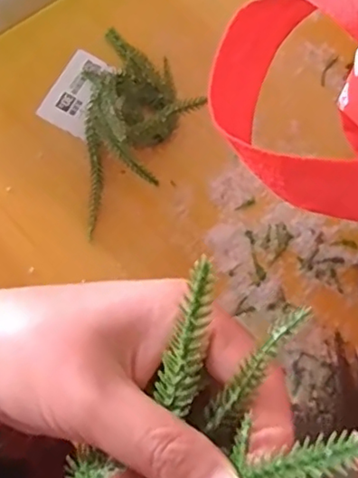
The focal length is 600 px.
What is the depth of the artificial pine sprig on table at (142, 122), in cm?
39.4
